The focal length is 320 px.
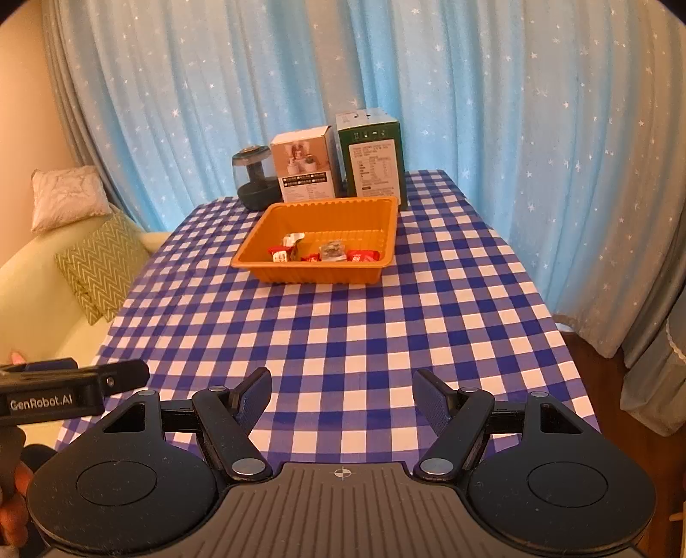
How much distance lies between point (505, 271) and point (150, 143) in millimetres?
1453

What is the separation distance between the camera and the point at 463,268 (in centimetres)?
52.3

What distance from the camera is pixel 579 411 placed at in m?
0.286

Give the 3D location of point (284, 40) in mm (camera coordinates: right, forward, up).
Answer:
(-187, 762, 812)

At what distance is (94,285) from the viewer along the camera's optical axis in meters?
1.090

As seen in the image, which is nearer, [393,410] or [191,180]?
[393,410]

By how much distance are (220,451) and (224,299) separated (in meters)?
0.540

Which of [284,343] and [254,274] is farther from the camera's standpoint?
[254,274]

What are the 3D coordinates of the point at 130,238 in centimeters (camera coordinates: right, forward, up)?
(-101.1, 126.0, 27.9)

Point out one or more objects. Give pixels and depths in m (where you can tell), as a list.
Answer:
- orange tray (274,247)
- checked tablecloth (343,335): 0.456 m
- snacks (322,253): 0.567 m

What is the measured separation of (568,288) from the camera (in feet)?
3.509

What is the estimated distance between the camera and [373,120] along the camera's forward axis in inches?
24.14

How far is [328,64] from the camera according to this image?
27.63 inches

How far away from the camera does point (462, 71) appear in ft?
2.327

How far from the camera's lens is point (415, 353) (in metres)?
0.410

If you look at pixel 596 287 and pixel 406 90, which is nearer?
pixel 406 90

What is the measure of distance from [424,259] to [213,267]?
43.4 cm

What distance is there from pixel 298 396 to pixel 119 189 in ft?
5.224
